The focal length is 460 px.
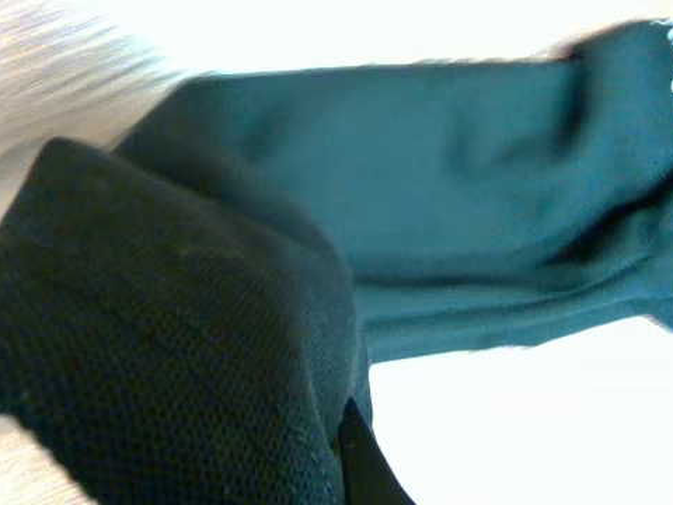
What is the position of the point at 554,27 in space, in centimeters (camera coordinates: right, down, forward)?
(10.2, -10.6, 21.8)

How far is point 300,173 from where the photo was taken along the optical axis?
20.2cm

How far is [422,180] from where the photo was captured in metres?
0.22

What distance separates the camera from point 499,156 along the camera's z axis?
22.7 cm

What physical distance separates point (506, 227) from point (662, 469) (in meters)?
0.28

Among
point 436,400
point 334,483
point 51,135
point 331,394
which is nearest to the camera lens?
point 334,483

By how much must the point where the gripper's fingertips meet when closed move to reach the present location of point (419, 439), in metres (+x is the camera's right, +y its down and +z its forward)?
(0.058, 0.083, 0.191)

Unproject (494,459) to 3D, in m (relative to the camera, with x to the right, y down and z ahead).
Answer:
(0.106, 0.140, 0.312)

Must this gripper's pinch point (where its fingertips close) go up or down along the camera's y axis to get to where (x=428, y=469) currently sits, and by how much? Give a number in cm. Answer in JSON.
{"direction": "down", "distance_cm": 10.7}

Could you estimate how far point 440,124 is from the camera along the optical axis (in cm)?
21.3

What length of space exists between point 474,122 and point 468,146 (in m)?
0.01

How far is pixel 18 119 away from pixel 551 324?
28.7cm

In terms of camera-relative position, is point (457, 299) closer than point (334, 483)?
No

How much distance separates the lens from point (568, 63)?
0.22 metres

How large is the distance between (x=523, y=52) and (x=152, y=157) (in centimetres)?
17.6

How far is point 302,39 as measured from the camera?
188 mm

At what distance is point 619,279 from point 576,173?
72 mm

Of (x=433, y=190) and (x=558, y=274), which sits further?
(x=558, y=274)

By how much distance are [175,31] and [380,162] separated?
101mm

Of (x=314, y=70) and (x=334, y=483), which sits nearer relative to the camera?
(x=334, y=483)

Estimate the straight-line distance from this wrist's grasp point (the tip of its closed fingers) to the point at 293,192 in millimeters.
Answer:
125

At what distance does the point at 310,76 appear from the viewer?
0.631 ft

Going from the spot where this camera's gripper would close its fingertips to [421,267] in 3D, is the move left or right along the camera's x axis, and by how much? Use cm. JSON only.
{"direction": "right", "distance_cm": 4.9}

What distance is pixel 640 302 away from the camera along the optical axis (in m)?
0.29

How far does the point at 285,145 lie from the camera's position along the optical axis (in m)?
0.20

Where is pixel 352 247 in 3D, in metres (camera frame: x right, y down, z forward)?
(0.008, -0.002, 0.221)

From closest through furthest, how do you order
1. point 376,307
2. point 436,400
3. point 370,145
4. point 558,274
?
1. point 370,145
2. point 376,307
3. point 558,274
4. point 436,400
